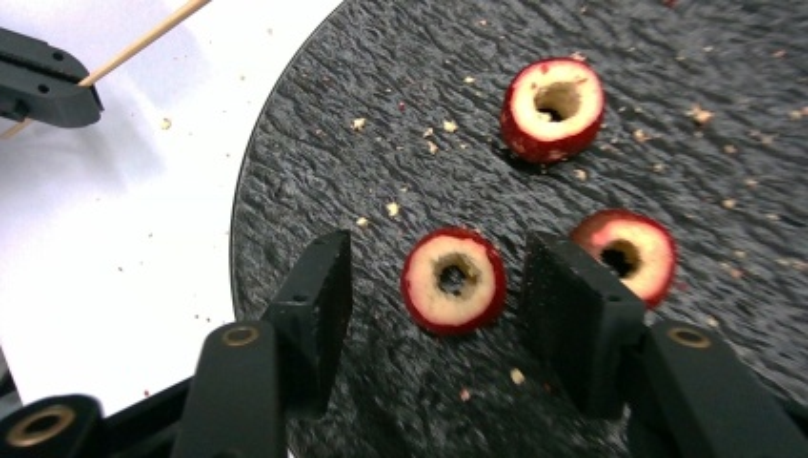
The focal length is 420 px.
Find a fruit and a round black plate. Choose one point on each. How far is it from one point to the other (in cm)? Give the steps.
Fruit: at (452, 273), depth: about 12.2 cm
Round black plate: at (713, 54), depth: about 12.6 cm
Difference across the image: about 10.5 cm
Depth difference = 12.6 - 12.2 = 0.4 cm
Distance = sqrt(difference across the image^2 + depth difference^2) = sqrt(10.5^2 + 0.4^2) = 10.5 cm
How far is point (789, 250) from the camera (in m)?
0.113
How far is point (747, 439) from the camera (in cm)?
4.6
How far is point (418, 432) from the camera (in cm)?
12.1
